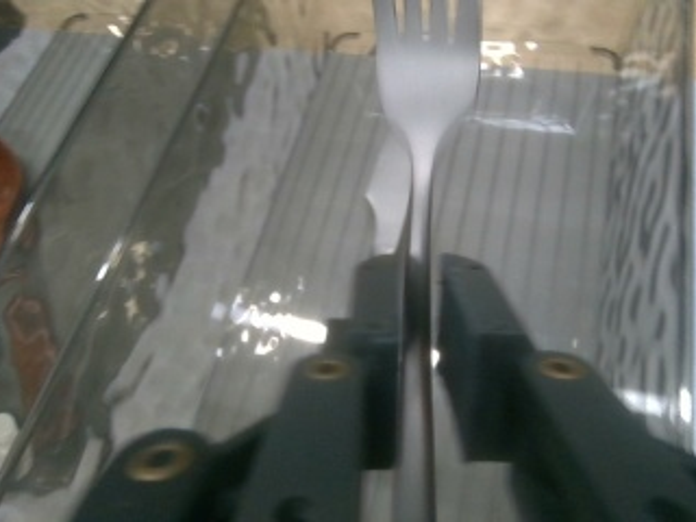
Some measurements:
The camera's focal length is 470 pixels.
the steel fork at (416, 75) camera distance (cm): 8.9
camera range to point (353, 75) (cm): 25.1
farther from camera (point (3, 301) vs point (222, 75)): point (222, 75)
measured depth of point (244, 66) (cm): 25.3
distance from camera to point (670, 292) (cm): 11.4
